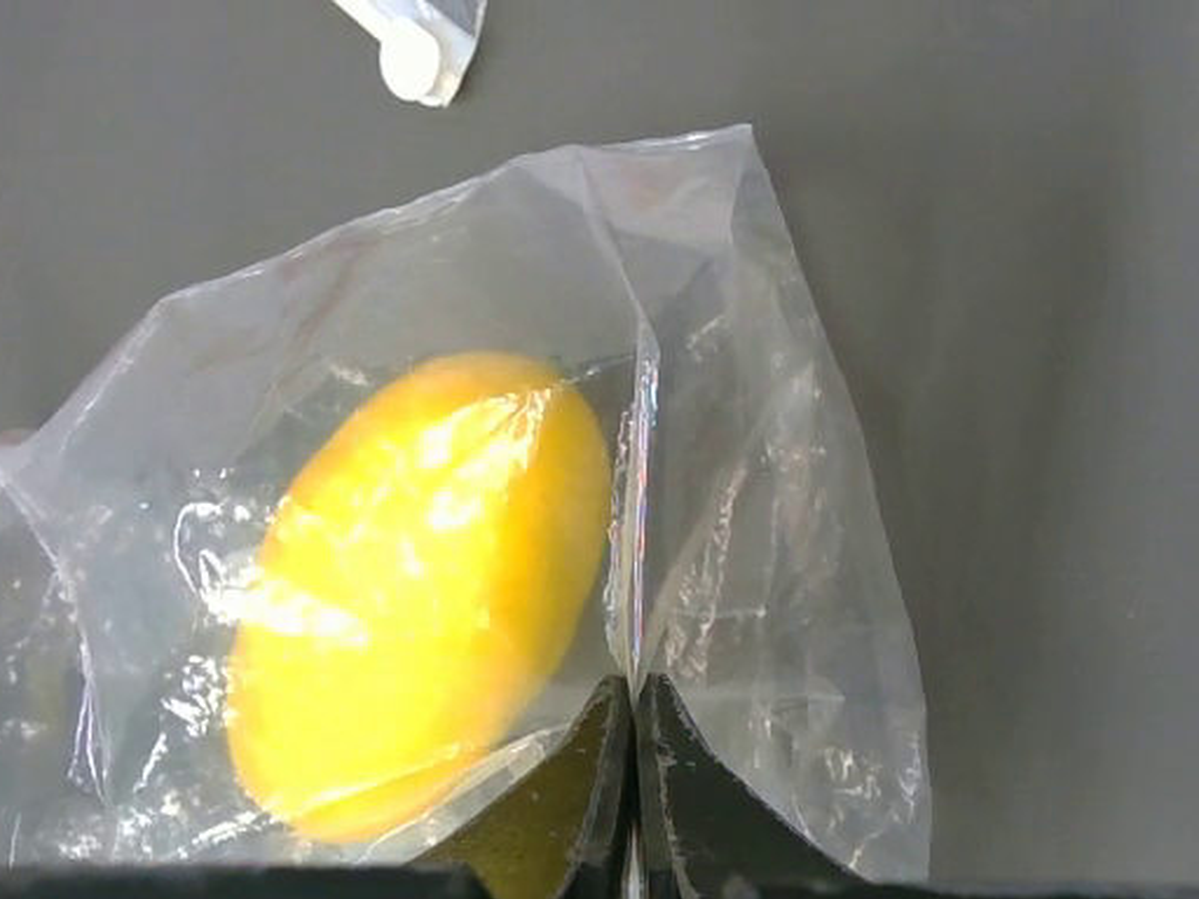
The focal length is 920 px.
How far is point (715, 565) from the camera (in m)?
0.176
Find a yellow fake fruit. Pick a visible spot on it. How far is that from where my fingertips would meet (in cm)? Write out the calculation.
Where the fingertips would meet: pixel (634, 694), depth ~ 14.9 cm
Yellow fake fruit: pixel (432, 551), depth ~ 15.7 cm
Forward = object depth - fingertip depth = 15.7 - 14.9 = 0.8 cm
Right of the fingertips ~ -3.5 cm
Down from the fingertips ~ -2.3 cm
Total distance = sqrt(forward**2 + right**2 + down**2) = sqrt(0.8**2 + (-3.5)**2 + (-2.3)**2) = 4.3 cm
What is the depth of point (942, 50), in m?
0.150
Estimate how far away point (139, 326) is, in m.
0.248
